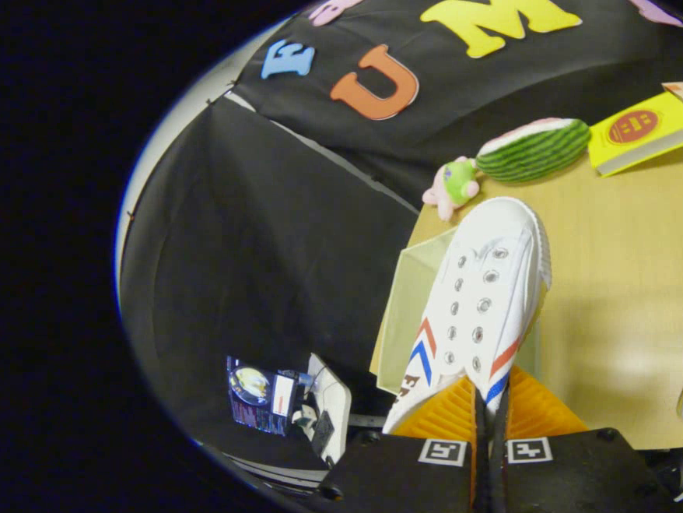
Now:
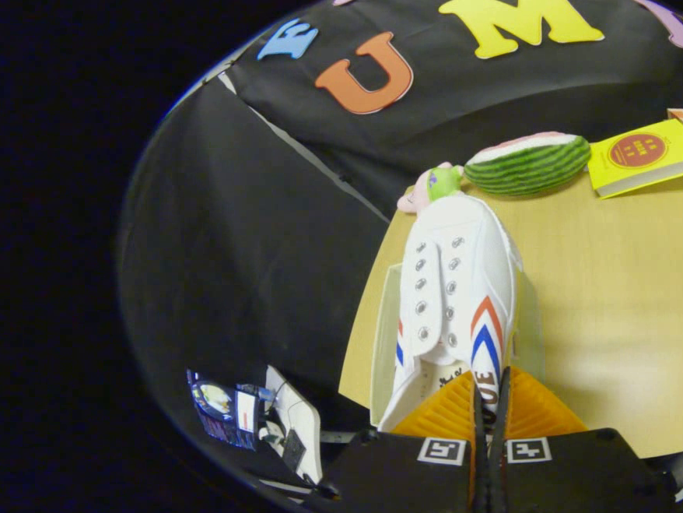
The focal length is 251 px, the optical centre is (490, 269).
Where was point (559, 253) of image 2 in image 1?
[562, 234]
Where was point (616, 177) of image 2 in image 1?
[613, 154]
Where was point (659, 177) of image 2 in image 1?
[656, 150]
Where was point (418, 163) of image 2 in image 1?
[438, 159]
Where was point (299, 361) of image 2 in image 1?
[339, 348]
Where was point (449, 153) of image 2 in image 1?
[464, 147]
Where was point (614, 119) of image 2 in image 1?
[611, 99]
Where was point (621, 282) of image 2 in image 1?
[620, 259]
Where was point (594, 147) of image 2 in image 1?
[593, 128]
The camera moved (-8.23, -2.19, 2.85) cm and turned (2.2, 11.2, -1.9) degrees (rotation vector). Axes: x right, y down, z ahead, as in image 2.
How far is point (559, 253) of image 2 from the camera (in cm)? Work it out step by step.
Same point in image 1: (562, 234)
Lens distortion: small
With the camera's turn undone = (562, 234) rotated by (-2.2, -11.2, 1.9) degrees = (512, 246)
Parallax in x = 512 - 559 = -47 px
Pixels from centre = 512 - 490 = 22 px
Depth = (focal length * move right - pixels from centre * move ahead) / parallax = (251 * (-8.23) - 22 * 2.85) / (-47) = (-2065.73 - 62.7) / (-47) = -2128.43 / (-47) = 45.3 cm
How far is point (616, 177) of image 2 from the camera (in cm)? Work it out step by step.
Same point in image 1: (613, 154)
Lens distortion: too large to triangulate
Depth by eye ~ 43.2 cm
